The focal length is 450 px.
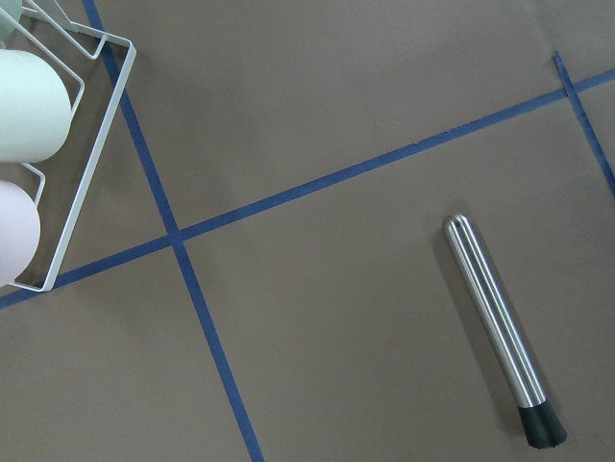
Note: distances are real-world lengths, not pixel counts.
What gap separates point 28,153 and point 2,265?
0.08m

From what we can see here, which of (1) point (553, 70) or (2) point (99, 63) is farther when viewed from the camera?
(1) point (553, 70)

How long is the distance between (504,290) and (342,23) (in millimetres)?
292

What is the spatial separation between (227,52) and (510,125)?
27.6cm

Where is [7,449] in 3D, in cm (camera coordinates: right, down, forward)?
(-24.8, 17.7, 36.5)

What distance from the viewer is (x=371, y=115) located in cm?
41.8

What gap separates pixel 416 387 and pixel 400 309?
0.07 m

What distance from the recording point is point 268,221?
1.315 ft

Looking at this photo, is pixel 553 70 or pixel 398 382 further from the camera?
pixel 553 70

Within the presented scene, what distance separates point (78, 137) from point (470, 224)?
358 millimetres

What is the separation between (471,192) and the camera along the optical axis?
0.42 metres

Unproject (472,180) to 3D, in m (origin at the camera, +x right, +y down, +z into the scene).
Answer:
(0.154, -0.050, 0.419)

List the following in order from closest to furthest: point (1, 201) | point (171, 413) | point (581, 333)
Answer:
point (1, 201)
point (171, 413)
point (581, 333)

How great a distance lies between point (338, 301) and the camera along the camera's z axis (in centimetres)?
39.8

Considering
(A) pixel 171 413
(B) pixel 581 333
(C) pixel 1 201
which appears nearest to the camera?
(C) pixel 1 201

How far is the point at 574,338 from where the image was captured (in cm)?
41.0

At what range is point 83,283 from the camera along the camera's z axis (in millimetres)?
383

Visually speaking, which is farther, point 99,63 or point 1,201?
point 99,63

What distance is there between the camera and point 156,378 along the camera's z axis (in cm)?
38.0

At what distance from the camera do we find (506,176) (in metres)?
0.42

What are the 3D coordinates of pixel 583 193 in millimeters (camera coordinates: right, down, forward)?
(263, -38, 426)

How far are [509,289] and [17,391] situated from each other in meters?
0.44

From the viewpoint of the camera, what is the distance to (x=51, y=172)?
0.39 m
